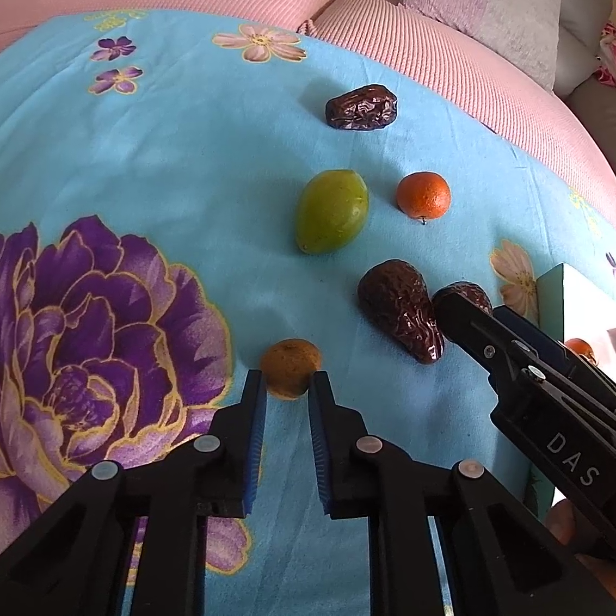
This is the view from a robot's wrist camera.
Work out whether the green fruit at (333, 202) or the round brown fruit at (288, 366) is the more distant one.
The green fruit is further away.

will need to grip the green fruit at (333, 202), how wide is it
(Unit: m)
I'd put it at 0.036 m.

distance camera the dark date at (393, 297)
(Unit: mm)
The depth is 142 mm.

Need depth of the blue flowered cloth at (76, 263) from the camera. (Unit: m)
Maybe 0.138 m.

